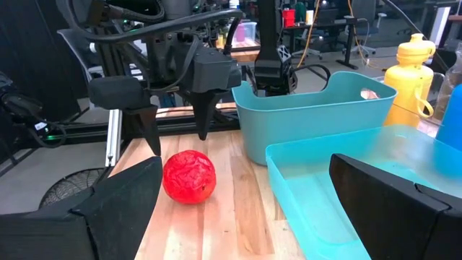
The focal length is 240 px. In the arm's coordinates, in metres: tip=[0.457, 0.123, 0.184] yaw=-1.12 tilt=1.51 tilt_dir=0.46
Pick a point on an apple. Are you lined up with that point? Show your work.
Apple: at (189, 175)
Where the gripper would land, going straight down: below the image
Gap right in the image: about -0.081 m
Gap up in the image: about 0.176 m
Image right, in the arm's axes = (cos(yaw), sin(yaw)) = (cos(-1.12), sin(-1.12)) = (0.436, -0.900)
Image up, in the arm's axes = (-sin(yaw), cos(yaw)) = (0.900, 0.436)
Move = gap right * image right + gap up * image up = -0.081 * (0.436, -0.900) + 0.176 * (0.900, 0.436) = (0.123, 0.150) m
Target = tip + move = (0.457, 0.123) + (0.123, 0.150) = (0.580, 0.273) m
Length of the move = sqrt(0.123^2 + 0.150^2) = 0.194 m
Lined up (within 0.02 m)? 0.194 >= 0.02, so no
